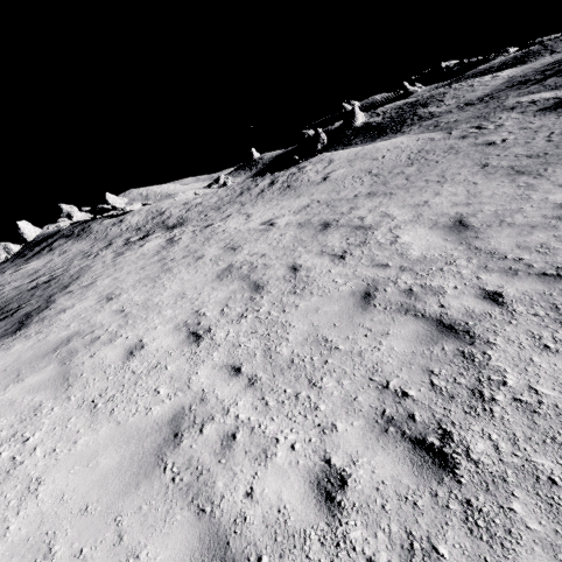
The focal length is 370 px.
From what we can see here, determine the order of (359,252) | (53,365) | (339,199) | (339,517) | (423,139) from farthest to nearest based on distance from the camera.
1. (423,139)
2. (339,199)
3. (359,252)
4. (53,365)
5. (339,517)

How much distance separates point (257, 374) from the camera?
17.2 ft

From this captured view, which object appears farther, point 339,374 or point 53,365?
point 53,365

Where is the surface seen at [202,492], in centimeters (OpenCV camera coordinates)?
(-78, 210, 353)

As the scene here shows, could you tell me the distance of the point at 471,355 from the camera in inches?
188

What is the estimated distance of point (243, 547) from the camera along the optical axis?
3.01 metres

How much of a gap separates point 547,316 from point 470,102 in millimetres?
40967

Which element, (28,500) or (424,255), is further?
(424,255)

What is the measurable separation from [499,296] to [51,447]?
667 centimetres

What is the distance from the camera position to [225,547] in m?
3.03

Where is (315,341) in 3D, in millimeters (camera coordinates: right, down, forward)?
(528, 948, 5798)

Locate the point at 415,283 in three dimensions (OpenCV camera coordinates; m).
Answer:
(2.42, 0.07, 6.88)

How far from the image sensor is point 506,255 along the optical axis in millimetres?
7133

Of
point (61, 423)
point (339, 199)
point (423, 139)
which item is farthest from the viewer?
point (423, 139)

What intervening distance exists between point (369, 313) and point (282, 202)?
47.0 feet

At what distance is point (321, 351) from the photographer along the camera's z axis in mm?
5515

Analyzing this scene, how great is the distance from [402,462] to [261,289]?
4949 millimetres

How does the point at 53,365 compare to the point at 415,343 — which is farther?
the point at 53,365

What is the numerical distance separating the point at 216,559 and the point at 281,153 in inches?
3288

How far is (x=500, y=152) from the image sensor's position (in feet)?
48.0

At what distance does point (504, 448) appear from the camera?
3512mm

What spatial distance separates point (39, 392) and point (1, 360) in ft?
7.14

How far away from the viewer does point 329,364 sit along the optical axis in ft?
17.1
